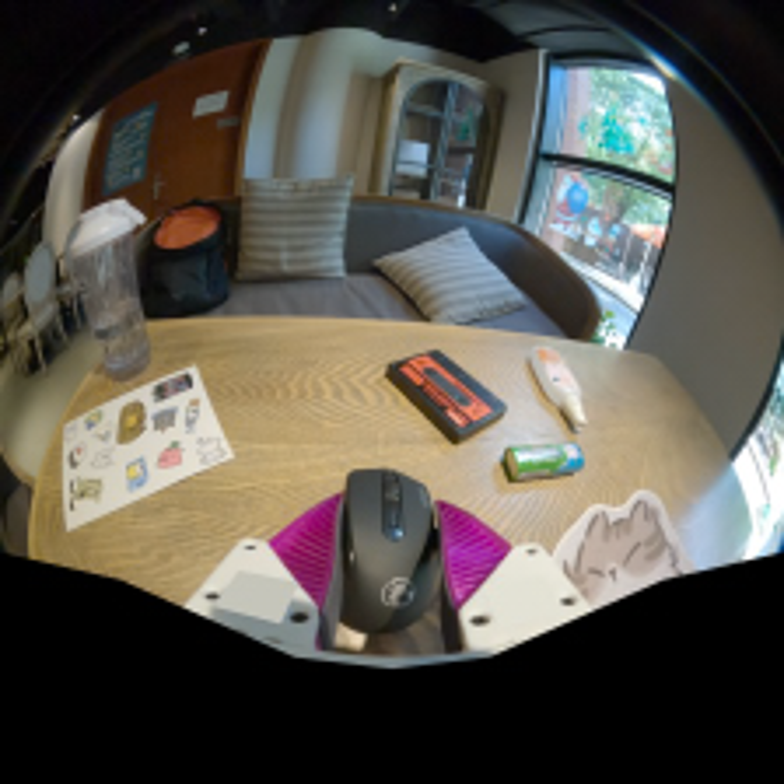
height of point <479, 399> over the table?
Its height is 1.7 cm.
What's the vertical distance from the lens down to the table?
It's 21.5 cm up.
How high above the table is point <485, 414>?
Its height is 1.6 cm.
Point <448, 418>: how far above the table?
It's 1.5 cm up.
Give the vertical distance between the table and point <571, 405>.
It's 2.0 cm up.
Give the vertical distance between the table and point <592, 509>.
It's 0.0 cm up.
